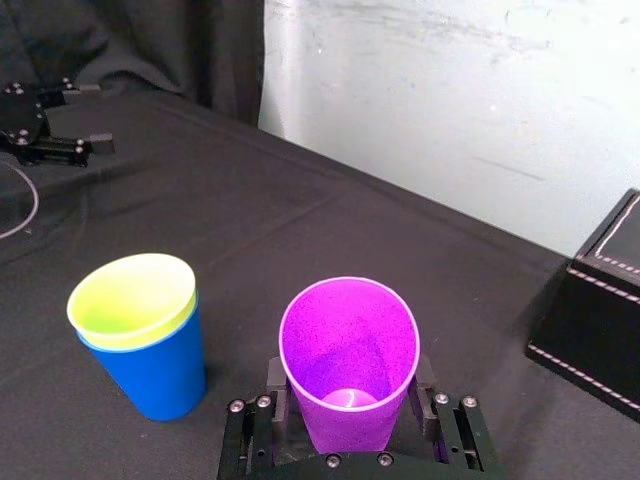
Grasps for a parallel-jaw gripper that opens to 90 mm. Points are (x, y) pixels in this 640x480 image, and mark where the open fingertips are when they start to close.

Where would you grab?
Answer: [[65, 359], [217, 299]]

